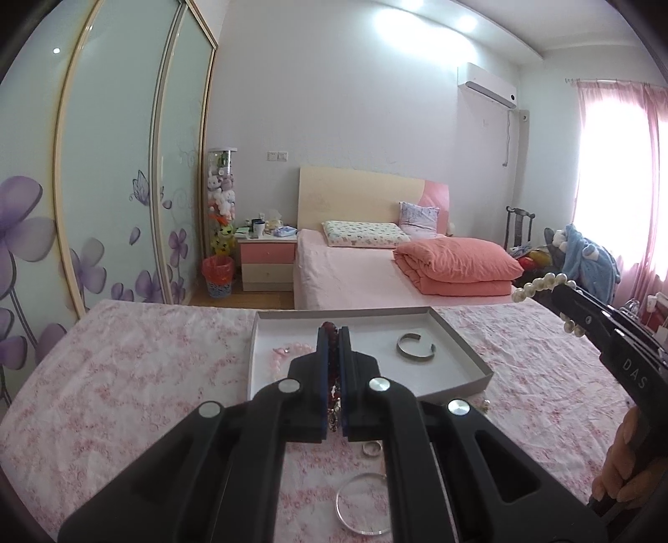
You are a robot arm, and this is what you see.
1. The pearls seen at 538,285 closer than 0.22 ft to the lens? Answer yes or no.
No
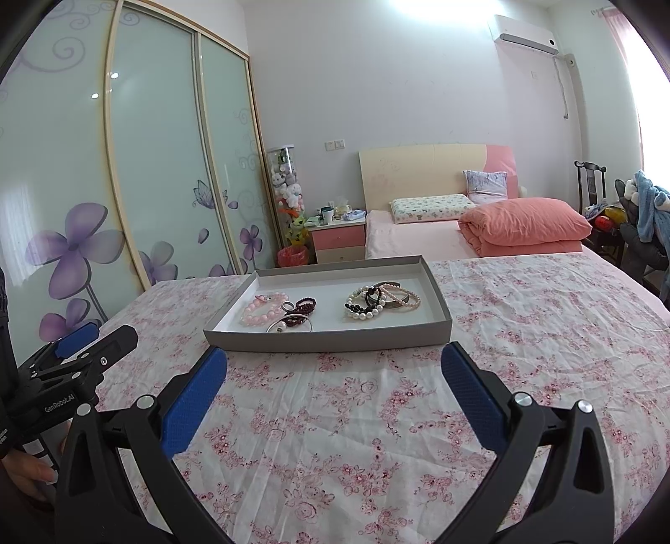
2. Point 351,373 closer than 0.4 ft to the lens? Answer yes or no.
No
